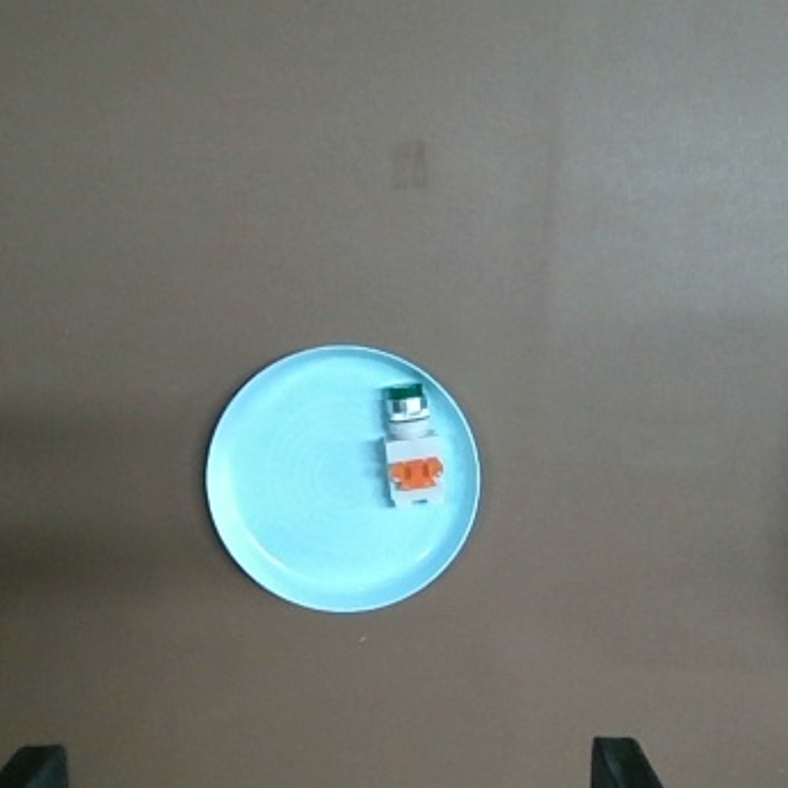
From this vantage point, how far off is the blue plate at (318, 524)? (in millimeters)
Measured from the camera, the blue plate at (318, 524) is 620 mm away.
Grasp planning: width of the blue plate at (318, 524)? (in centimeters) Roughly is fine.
For the blue plate at (318, 524), the width is 19 cm.
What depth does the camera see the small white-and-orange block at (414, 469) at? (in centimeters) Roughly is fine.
In camera coordinates, the small white-and-orange block at (414, 469) has a depth of 59 cm.
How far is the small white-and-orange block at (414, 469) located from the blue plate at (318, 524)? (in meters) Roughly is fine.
The distance separating the small white-and-orange block at (414, 469) and the blue plate at (318, 524) is roughly 0.08 m.
